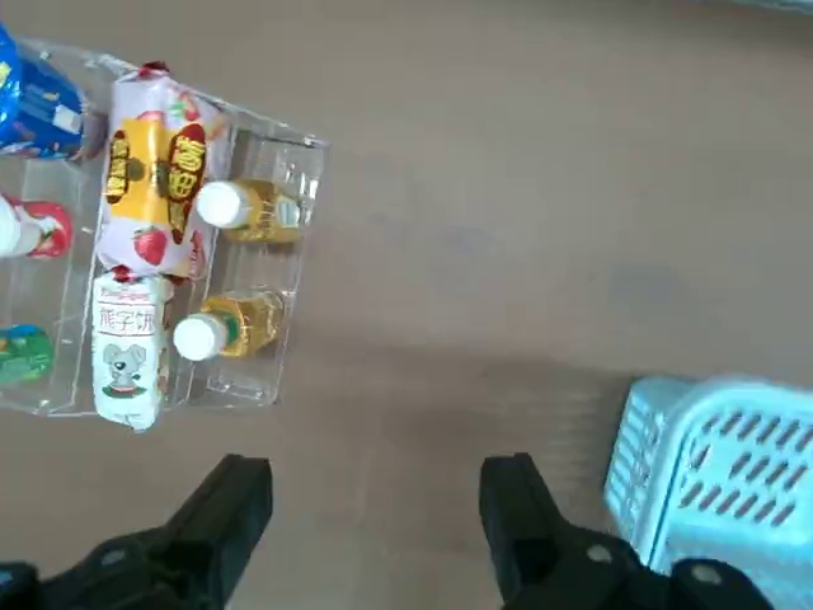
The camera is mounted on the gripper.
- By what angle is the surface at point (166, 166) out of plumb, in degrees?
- 1 degree.
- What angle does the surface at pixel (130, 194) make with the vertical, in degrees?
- 84 degrees.
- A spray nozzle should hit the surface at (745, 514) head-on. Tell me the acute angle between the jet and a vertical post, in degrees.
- 2 degrees.
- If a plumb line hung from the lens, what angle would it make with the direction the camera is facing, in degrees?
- 6 degrees.
